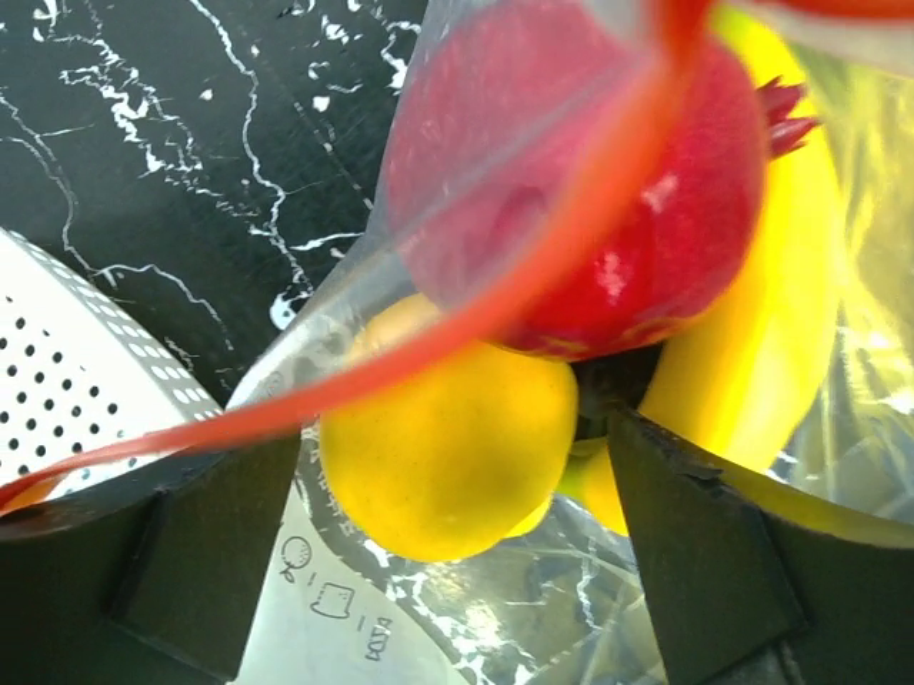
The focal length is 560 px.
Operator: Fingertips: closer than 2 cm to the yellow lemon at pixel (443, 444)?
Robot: Yes.
